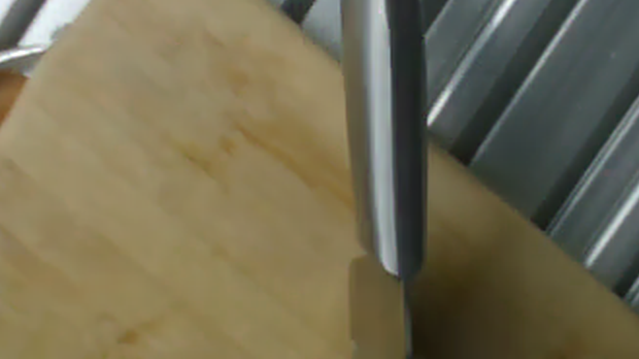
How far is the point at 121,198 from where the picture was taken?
1.012 ft

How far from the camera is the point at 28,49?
0.312 m

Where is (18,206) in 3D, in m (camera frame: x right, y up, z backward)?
(-0.103, -0.009, -0.311)

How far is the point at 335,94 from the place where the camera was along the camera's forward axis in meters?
0.298

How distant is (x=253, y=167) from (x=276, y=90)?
0.028m

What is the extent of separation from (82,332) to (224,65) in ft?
0.348

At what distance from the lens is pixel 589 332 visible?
0.307 meters

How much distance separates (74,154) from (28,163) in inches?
0.64

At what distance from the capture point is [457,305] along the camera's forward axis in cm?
30.8

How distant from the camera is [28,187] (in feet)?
1.017

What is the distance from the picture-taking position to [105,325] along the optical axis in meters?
0.316

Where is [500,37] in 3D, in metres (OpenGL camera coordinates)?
(0.065, 0.051, -0.309)

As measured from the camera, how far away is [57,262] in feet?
1.028
